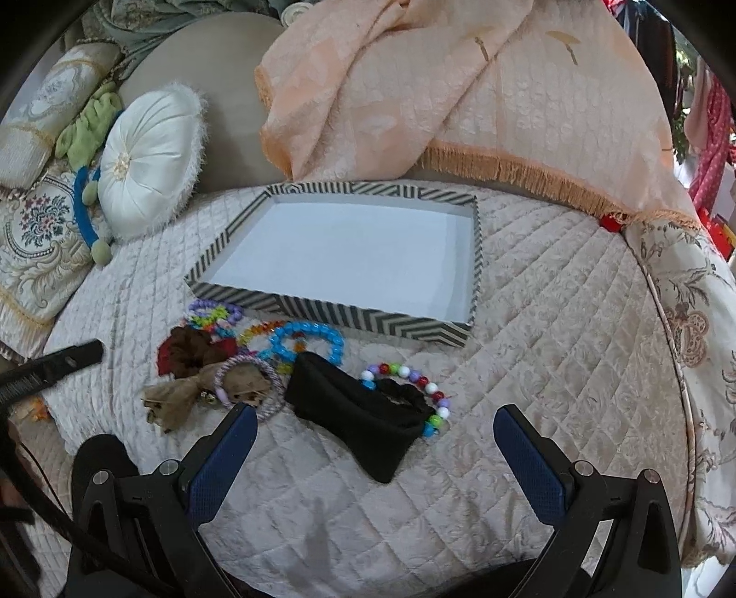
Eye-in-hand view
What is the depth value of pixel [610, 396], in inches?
7.7 in

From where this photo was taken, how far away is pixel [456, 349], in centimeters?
24.7 cm

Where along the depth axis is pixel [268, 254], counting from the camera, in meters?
0.350 m

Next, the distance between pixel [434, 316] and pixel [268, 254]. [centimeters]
22.9 cm

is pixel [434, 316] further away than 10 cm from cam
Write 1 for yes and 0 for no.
1

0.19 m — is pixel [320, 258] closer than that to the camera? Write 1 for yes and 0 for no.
0

